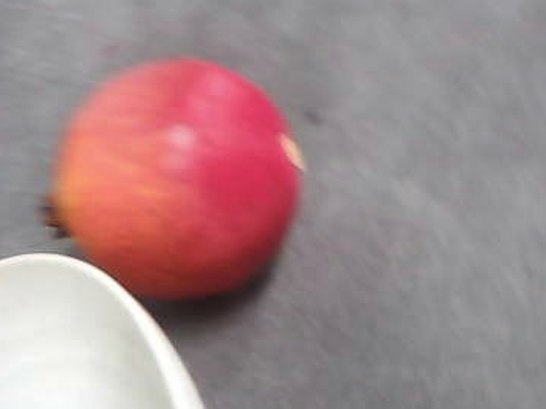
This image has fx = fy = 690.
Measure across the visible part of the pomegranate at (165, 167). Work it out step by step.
Actual size ≈ 7.7 cm
Edges: (83, 105), (277, 252)
Size in pixels = √((277 - 83)² + (252 - 105)²) = 243 px
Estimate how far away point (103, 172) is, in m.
0.202
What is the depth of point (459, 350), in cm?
21.4
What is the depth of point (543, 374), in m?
0.203
